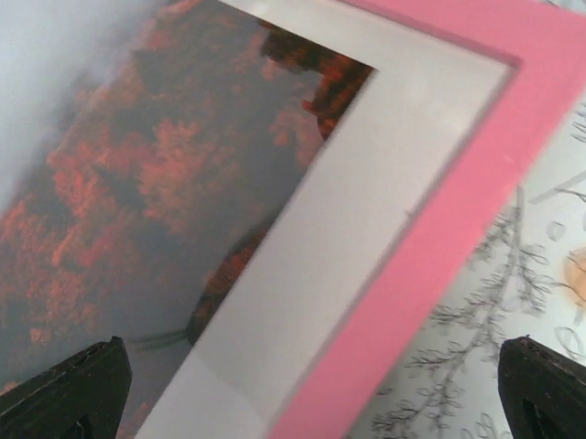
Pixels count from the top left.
### Any idea how far pixel (x=386, y=289) is from pixel (x=157, y=74)?
A. 27.0 cm
B. 18.0 cm
B

### Any idea how far pixel (x=315, y=155) is from pixel (x=64, y=228)?
A. 22.5 cm
B. 15.2 cm
B

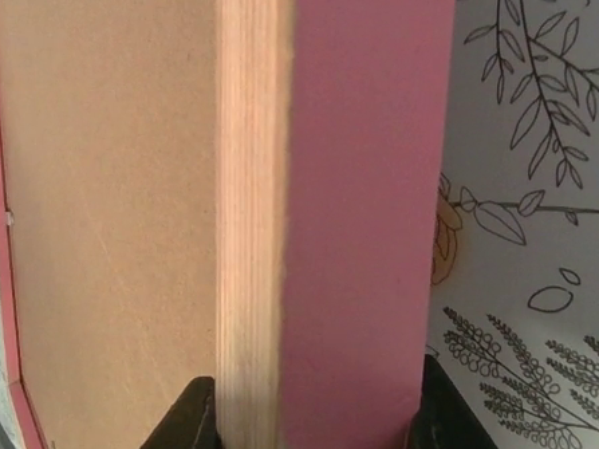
### Any idea how far pixel (x=467, y=334) is from pixel (x=476, y=374) (cm)?
0.9 cm.

### Any idea how far pixel (x=582, y=22) is from pixel (x=524, y=0) (cm)?
1.1 cm.

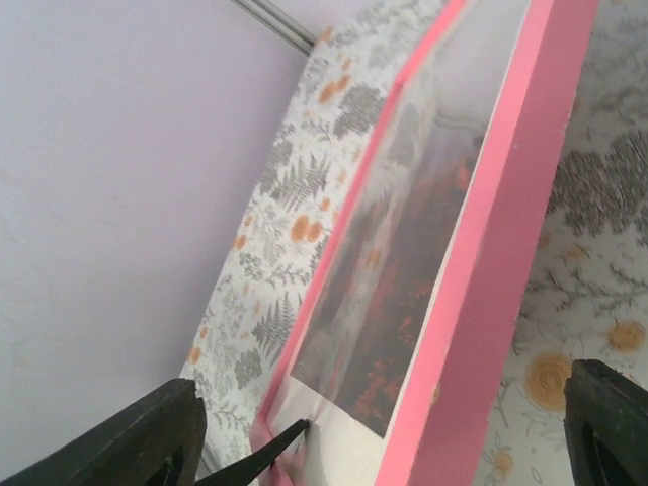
### Any idea how far pixel (x=584, y=393) is from pixel (x=54, y=296)?
A. 77.9 cm
B. 53.3 cm
A

### Any idea how far pixel (x=646, y=357) is from pixel (x=327, y=80)?
A. 61.1 cm
B. 95.3 cm
C. 148.7 cm
A

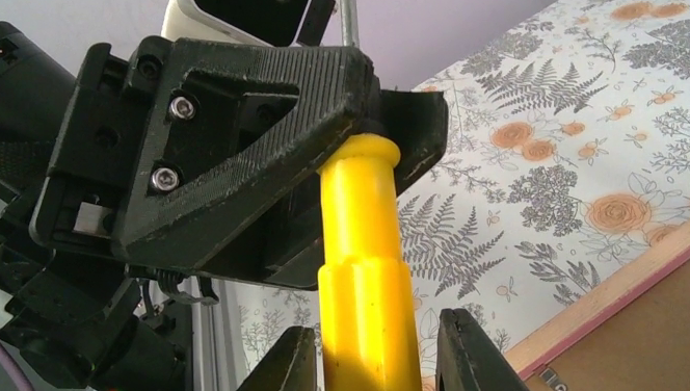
### Any idea how far pixel (x=98, y=14) is from pixel (x=484, y=378)?
A. 42.1 cm
B. 82.8 cm
C. 59.0 cm
D. 116.2 cm
C

### Any idea how far pixel (x=22, y=256) is from pixel (x=407, y=362)?
A. 23.5 cm
B. 15.9 cm
C. 34.8 cm
A

